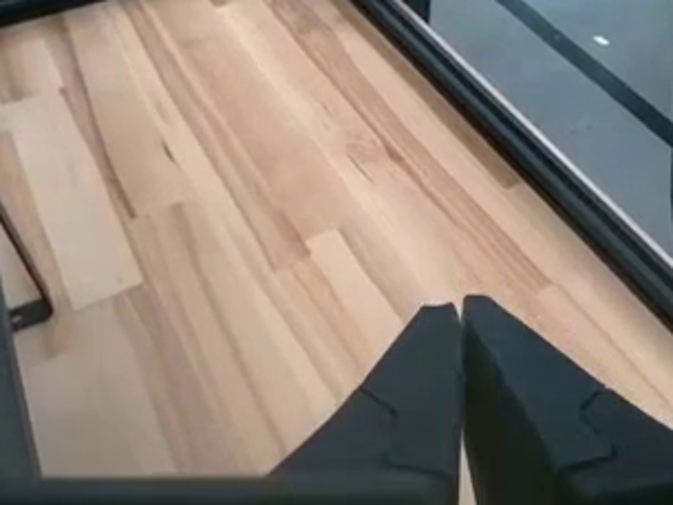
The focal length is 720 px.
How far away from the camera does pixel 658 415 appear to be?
0.377 metres

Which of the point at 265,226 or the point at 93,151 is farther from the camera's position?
the point at 93,151

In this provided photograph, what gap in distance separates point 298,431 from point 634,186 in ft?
4.788

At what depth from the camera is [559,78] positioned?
6.188 ft

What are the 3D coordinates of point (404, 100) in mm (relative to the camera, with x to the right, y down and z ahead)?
(53, -117, 542)

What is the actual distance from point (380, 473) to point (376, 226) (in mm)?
408

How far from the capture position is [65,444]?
1.245 ft

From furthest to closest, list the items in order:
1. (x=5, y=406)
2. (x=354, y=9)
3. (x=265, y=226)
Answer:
(x=354, y=9) → (x=265, y=226) → (x=5, y=406)

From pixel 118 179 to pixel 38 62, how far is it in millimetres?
157

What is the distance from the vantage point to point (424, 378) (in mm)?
77

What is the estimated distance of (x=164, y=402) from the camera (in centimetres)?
39.2

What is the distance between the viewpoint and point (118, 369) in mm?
406

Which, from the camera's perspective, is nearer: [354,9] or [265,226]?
[265,226]

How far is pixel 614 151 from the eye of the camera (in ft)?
5.578

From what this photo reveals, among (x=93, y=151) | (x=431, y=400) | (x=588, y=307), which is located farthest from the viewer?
(x=93, y=151)

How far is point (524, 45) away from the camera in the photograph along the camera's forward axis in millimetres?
1986

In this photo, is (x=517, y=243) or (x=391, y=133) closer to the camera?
(x=517, y=243)

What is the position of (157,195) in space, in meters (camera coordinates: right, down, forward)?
(-0.118, -0.039, 0.486)

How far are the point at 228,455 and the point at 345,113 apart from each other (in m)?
0.269

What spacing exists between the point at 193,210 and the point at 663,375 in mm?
305

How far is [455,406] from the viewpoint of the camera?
71 millimetres

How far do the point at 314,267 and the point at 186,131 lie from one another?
158mm

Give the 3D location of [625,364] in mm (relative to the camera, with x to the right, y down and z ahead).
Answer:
(164, 63, 396)
